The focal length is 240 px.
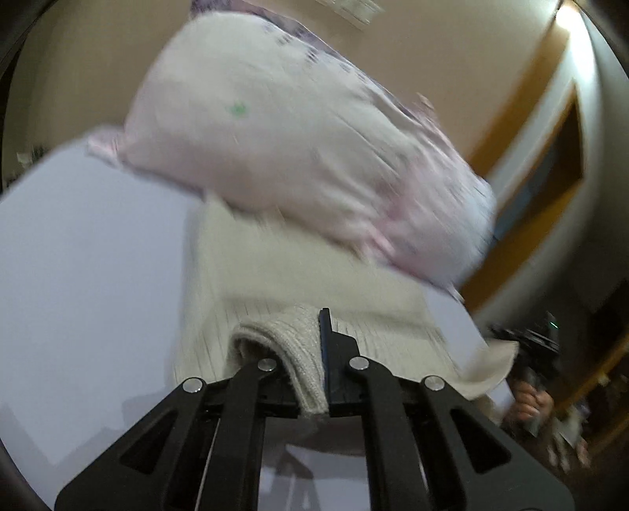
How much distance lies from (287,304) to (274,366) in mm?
194

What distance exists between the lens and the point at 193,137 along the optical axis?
0.285 metres

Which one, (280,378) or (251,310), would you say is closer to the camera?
(280,378)

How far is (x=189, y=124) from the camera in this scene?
275 mm

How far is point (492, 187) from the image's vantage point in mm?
713

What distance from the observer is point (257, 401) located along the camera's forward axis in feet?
0.207

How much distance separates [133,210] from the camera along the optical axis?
0.238 m

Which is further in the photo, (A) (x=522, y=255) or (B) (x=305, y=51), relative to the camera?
(A) (x=522, y=255)

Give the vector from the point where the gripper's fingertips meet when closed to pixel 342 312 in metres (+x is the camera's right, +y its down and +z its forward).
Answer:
(0.039, 0.040, 0.187)

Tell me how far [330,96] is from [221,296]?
1.102 feet

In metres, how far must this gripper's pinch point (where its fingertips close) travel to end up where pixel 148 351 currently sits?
0.143

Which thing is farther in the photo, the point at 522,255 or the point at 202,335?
the point at 522,255

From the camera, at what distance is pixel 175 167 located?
0.982 feet

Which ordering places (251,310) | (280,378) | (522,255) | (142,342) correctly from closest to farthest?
1. (280,378)
2. (142,342)
3. (251,310)
4. (522,255)

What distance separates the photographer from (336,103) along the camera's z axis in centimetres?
33.7

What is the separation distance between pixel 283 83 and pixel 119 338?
380 mm

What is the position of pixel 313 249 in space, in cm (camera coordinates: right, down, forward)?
(0.1, -1.2, 41.7)

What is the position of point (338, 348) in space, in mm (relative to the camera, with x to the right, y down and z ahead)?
(10, 36, 90)

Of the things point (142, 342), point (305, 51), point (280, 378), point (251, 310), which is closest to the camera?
point (280, 378)

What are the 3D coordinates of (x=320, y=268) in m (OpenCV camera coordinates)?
(0.012, 0.019, 0.371)

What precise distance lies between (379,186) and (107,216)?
1.511 feet

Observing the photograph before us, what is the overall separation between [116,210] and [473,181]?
0.796m

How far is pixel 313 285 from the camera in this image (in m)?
0.323

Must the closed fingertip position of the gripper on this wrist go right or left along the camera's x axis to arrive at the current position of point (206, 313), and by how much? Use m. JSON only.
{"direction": "left", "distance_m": 0.098}

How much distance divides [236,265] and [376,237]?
1.188ft

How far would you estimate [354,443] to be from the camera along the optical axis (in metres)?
0.196

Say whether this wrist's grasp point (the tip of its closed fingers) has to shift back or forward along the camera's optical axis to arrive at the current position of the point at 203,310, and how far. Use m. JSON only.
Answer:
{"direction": "forward", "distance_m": 0.074}
